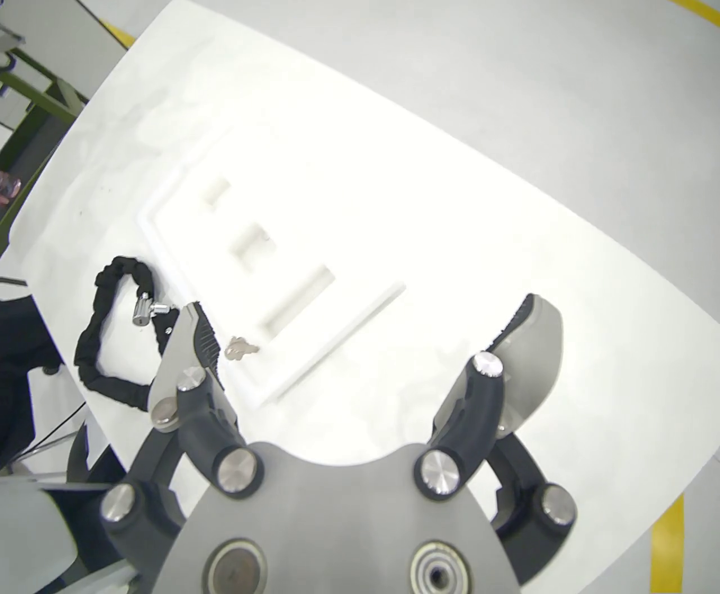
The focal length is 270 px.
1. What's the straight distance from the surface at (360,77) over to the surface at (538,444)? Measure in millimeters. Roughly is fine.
482
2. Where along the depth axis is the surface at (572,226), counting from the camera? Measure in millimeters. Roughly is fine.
243
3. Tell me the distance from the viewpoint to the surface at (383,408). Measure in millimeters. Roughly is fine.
276
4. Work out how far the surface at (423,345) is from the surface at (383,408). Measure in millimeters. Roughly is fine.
77
